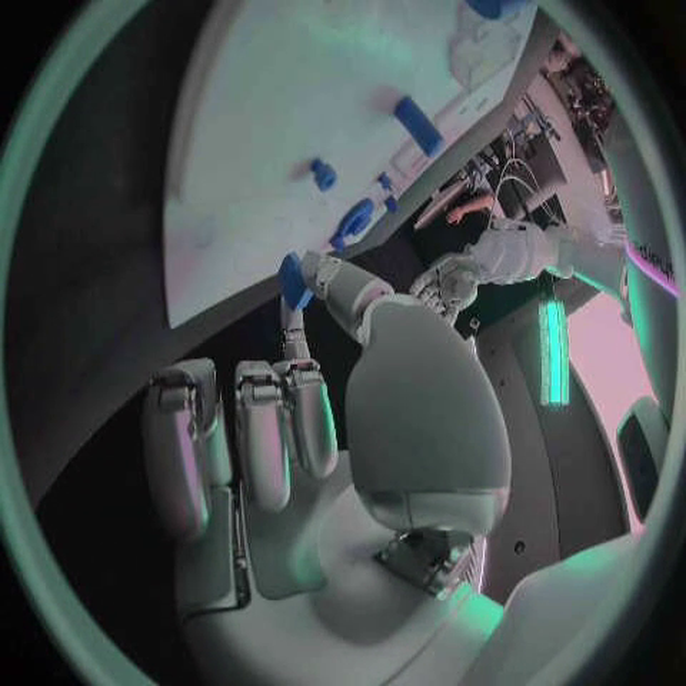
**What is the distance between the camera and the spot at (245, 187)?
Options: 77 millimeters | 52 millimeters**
77 millimeters

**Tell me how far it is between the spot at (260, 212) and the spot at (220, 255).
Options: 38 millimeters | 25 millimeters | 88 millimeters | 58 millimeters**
38 millimeters

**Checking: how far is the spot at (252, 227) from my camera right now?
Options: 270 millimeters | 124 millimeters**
124 millimeters

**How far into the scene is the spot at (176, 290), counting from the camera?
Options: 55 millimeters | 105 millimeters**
105 millimeters

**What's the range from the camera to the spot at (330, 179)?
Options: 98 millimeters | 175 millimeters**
98 millimeters

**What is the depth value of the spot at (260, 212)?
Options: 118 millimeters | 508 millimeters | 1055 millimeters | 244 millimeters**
118 millimeters

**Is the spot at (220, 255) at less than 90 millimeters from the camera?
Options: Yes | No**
No

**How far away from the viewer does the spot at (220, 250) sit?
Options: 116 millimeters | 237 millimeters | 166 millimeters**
116 millimeters

